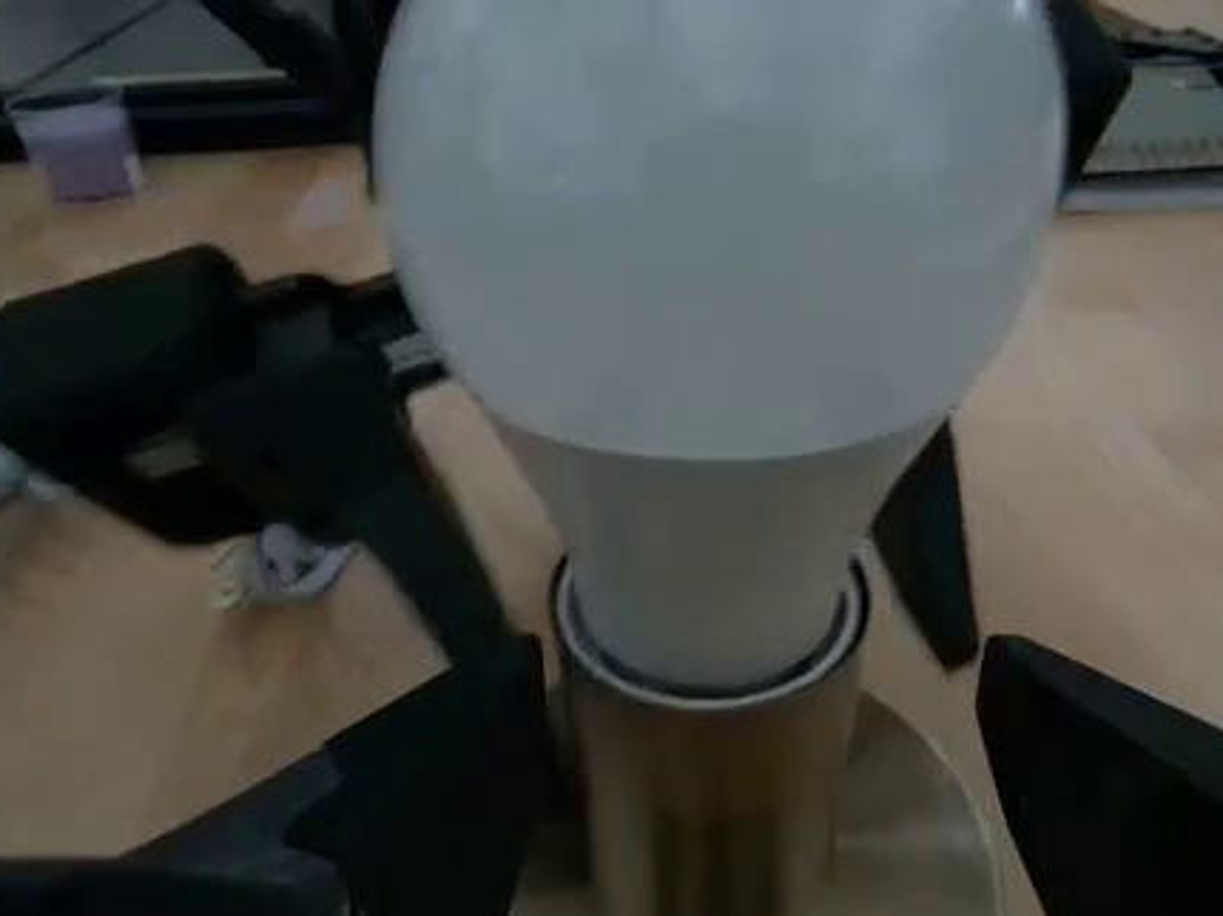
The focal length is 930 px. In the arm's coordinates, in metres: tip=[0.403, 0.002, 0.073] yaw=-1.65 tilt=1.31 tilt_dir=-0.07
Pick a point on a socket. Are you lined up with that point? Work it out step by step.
Socket: pixel (709, 783)
Spot straight below the gripper: (762, 696)
Offset right in the picture ≈ -0.006 m
Offset up in the picture ≈ 0.000 m
Picture right, in the arm's axes = (cos(yaw), sin(yaw)) = (cos(-1.65), sin(-1.65)) = (-0.079, -0.997)
Picture up, in the arm's axes = (-sin(yaw), cos(yaw)) = (0.997, -0.079)
Move = offset right × picture right + offset up × picture up = -0.006 × (-0.079, -0.997) + 0.000 × (0.997, -0.079) = (0.000, 0.006) m
New position = tip + move = (0.403, 0.002) + (0.000, 0.006) = (0.403, 0.008) m
Length of the move = √(0.000² + 0.006²) = 0.006 m
Lined up (within 0.02 m)? 0.006 < 0.02, so yes
